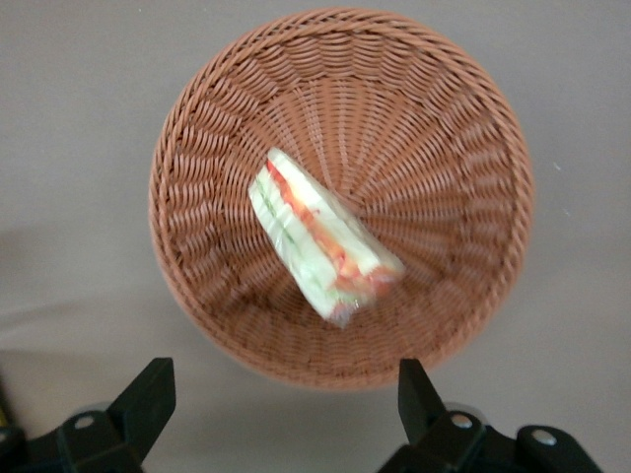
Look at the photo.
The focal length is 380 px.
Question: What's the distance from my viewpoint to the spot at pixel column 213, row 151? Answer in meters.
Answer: Around 0.315 m.

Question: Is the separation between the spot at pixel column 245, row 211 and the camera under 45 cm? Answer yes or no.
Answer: Yes

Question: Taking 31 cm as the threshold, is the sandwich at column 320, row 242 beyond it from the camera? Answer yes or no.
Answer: No

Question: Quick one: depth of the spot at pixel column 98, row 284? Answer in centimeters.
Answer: About 36.6 cm from the camera.

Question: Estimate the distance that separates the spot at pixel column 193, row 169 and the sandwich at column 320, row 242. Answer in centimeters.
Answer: About 13.5 cm, straight-line.

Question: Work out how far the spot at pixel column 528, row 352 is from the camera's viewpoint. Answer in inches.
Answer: I'd estimate 14.6 in.

